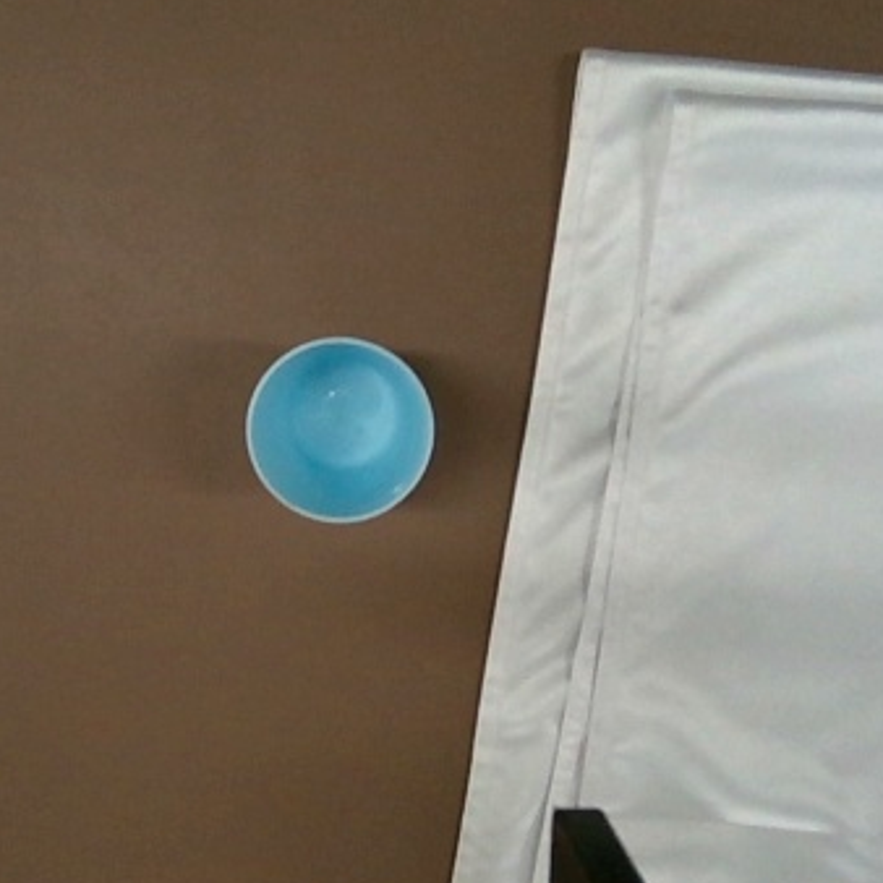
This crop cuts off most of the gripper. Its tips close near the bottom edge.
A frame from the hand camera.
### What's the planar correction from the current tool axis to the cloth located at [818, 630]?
25.7 centimeters right, 4.6 centimeters down

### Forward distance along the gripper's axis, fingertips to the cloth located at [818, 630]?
33.2 centimeters

